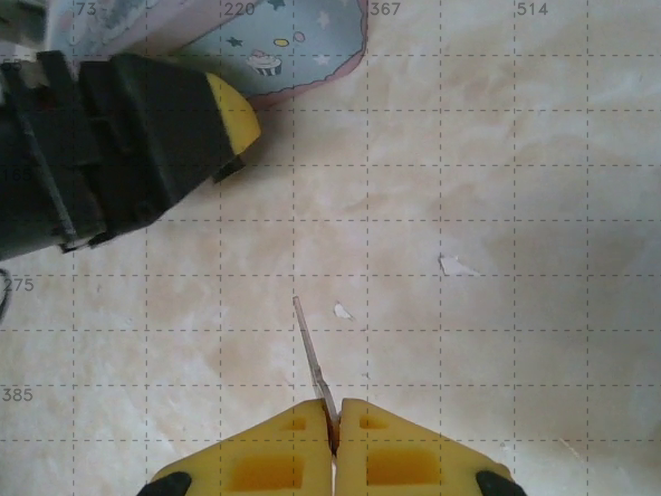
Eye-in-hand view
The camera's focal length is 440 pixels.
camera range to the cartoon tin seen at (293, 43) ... 8 inches
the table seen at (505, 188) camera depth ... 6 inches
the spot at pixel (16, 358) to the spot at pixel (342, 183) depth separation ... 9 inches
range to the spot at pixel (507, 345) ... 6 inches
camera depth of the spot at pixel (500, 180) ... 6 inches
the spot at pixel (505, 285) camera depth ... 6 inches
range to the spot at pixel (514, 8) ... 6 inches
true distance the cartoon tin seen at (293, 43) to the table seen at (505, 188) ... 4 inches
